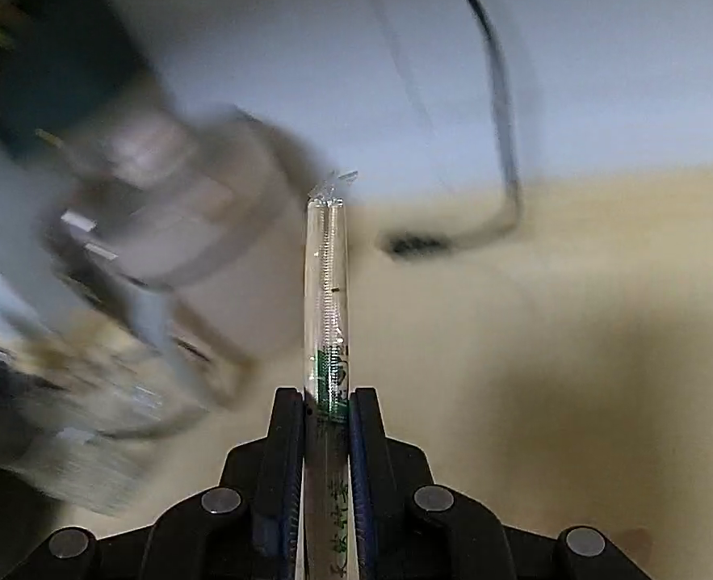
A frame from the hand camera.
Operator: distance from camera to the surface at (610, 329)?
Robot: 12.4 inches
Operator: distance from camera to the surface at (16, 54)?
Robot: 14.0 inches
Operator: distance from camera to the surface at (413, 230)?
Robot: 18.7 inches
